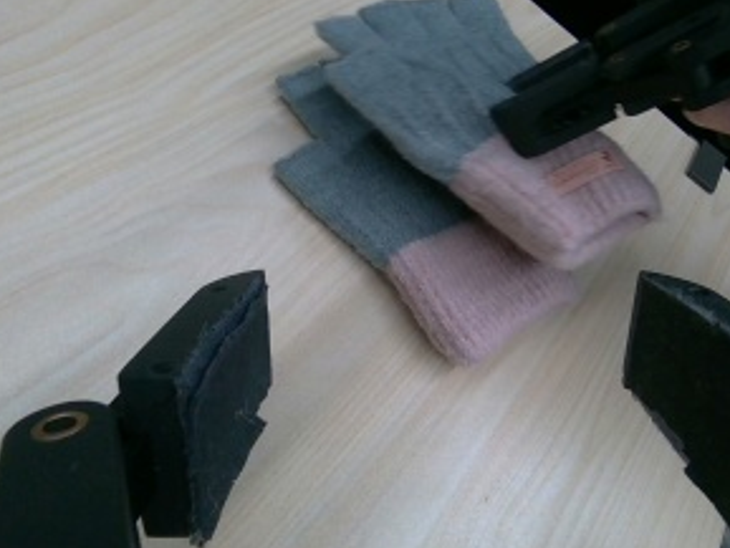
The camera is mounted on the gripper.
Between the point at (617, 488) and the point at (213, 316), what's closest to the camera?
the point at (213, 316)
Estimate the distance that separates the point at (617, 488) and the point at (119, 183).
around 22.9 cm
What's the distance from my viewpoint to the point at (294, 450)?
around 18.6 cm
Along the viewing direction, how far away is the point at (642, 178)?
around 21.5 cm
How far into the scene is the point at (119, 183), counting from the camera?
around 21.3 cm
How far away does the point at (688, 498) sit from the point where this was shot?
around 22.2 cm
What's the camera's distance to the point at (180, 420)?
around 7.0 cm
